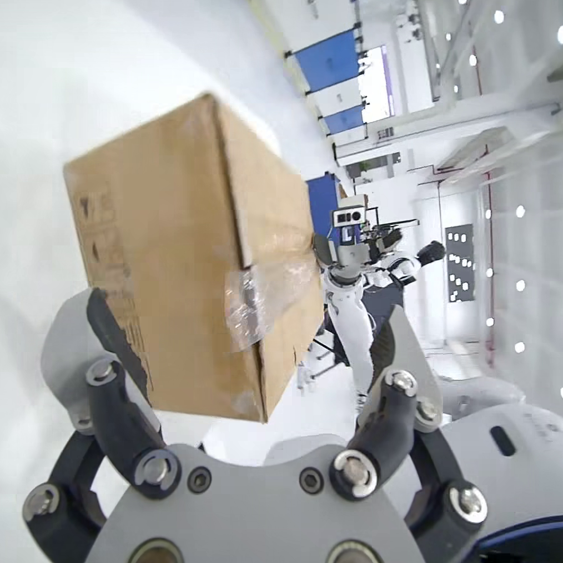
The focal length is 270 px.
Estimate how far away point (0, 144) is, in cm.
18.7
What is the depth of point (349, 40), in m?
3.796
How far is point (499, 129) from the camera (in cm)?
467.0
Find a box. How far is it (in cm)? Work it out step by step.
Position in the image: (175, 247)
Endpoints: (142, 124), (280, 398)
Apparent size = sqrt((280 - 142)^2 + (398 - 124)^2) = 307 px
Real size: about 23.8 cm
Distance = focal length * real size / apparent size = 270 * 23.8 / 307 = 20.9 cm
